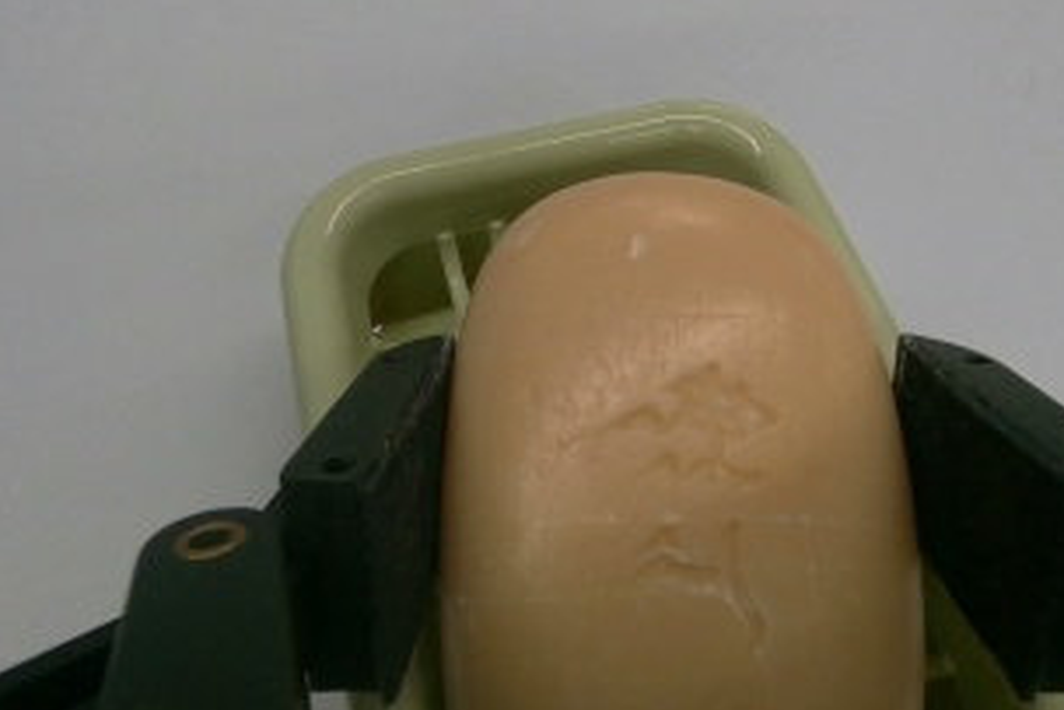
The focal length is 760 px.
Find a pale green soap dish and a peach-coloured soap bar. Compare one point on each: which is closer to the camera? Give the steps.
Pale green soap dish: at (400, 225), depth ~ 12.4 cm
Peach-coloured soap bar: at (680, 561), depth ~ 7.4 cm
Depths: 7.4 < 12.4
Closer to the camera: peach-coloured soap bar
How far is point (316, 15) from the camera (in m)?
0.177
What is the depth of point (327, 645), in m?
0.070
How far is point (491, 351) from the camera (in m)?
0.087
